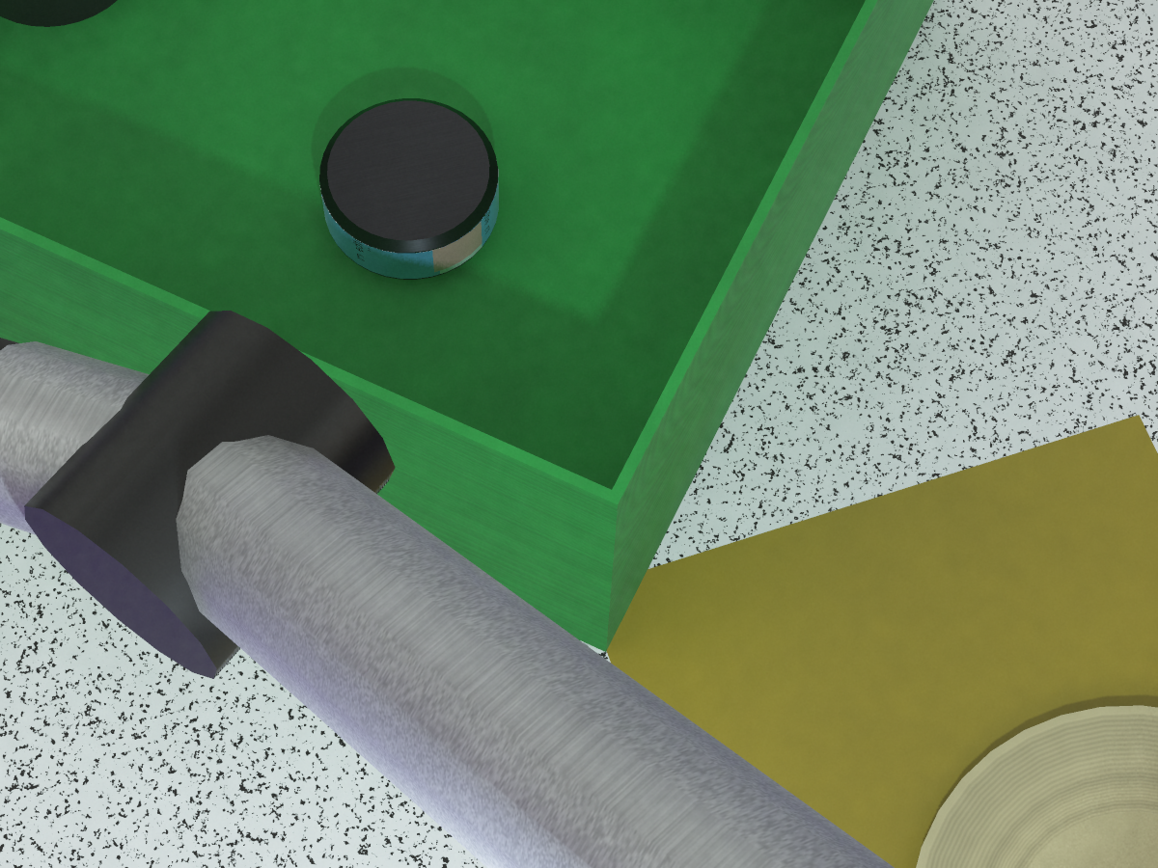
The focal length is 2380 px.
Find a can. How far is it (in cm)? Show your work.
Position in the image: (409, 188)
Edges: (409, 98), (409, 279)
Size in the image = 279 − 98 = 181 px
True size ≈ 8.8 cm
Depth = focal length × true size / size in the image = 2380 × 8.8 / 181 = 115.7 cm
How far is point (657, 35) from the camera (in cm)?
120.4
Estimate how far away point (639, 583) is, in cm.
107.8
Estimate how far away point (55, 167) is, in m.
1.166
